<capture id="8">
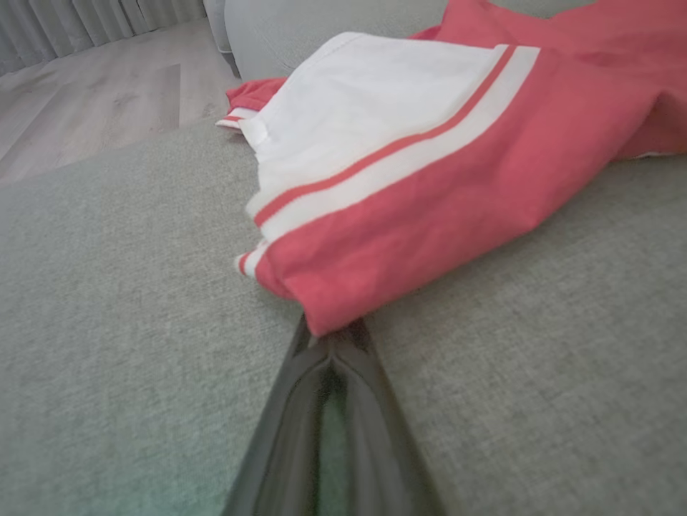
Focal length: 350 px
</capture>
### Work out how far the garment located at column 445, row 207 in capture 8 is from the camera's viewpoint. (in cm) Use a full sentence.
The depth at the garment located at column 445, row 207 in capture 8 is 9.8cm.

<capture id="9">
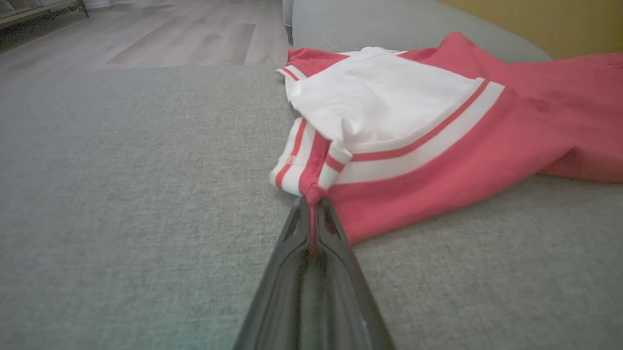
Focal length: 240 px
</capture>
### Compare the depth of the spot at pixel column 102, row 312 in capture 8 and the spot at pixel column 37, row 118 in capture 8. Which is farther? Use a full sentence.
Checking the spot at pixel column 102, row 312 in capture 8 against the spot at pixel column 37, row 118 in capture 8, the farther from the camera turns out to be the spot at pixel column 37, row 118 in capture 8.

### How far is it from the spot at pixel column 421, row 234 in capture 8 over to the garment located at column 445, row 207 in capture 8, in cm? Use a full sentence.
The vector from the spot at pixel column 421, row 234 in capture 8 to the garment located at column 445, row 207 in capture 8 has a length of 1.1cm.

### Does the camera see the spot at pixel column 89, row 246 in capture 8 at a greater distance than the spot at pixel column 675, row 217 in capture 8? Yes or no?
yes

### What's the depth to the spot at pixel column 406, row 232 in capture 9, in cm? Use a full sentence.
Relative to the camera, the spot at pixel column 406, row 232 in capture 9 sits at a depth of 10.0cm.

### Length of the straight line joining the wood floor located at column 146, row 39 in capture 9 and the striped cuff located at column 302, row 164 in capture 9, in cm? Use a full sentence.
From the wood floor located at column 146, row 39 in capture 9 to the striped cuff located at column 302, row 164 in capture 9 it is 198.1cm.

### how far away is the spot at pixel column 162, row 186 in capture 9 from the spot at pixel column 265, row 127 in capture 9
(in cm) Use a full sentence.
The direct distance between the spot at pixel column 265, row 127 in capture 9 and the spot at pixel column 162, row 186 in capture 9 works out to 6.8cm.

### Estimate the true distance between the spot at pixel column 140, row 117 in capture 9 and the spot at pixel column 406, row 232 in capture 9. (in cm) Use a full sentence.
The actual distance between the spot at pixel column 140, row 117 in capture 9 and the spot at pixel column 406, row 232 in capture 9 is close to 18.0cm.

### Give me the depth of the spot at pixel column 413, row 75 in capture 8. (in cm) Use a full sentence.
The range from the camera to the spot at pixel column 413, row 75 in capture 8 is 15.1cm.

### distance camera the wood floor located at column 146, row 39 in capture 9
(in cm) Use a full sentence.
As far as I can tell, the wood floor located at column 146, row 39 in capture 9 is 149.2cm from the camera.

